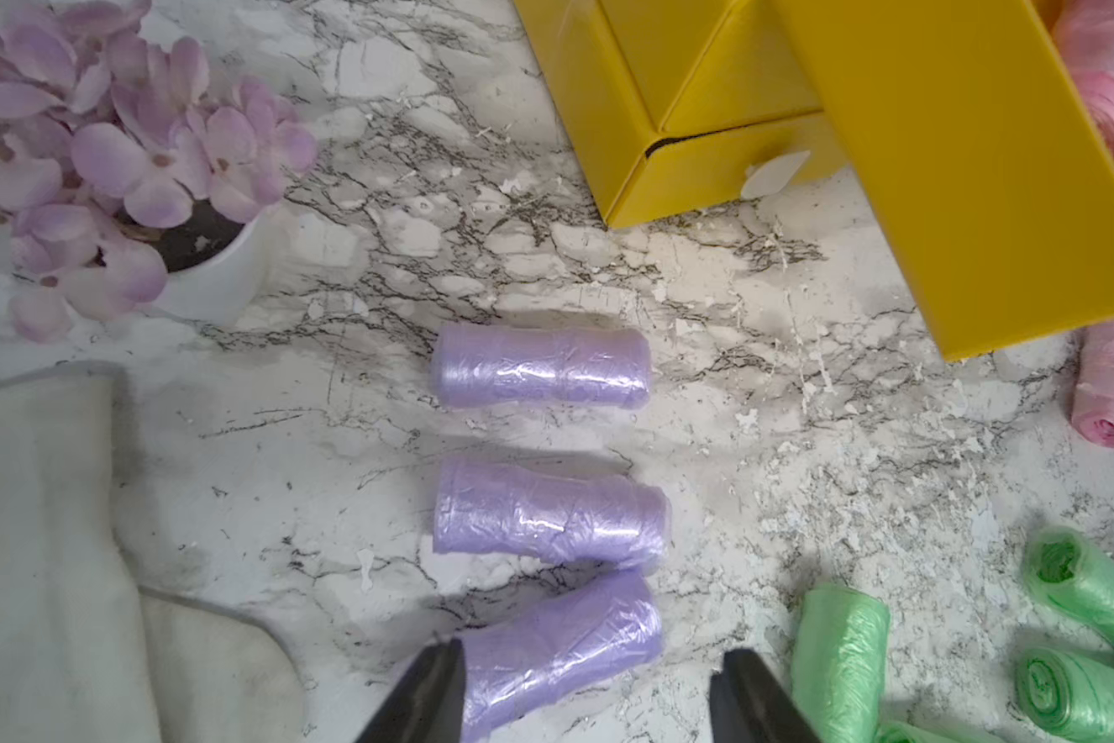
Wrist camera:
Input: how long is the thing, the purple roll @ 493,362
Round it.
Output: 0.10 metres
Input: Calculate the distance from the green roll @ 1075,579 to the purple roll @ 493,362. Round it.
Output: 0.33 metres
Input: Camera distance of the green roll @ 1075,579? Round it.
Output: 0.31 metres
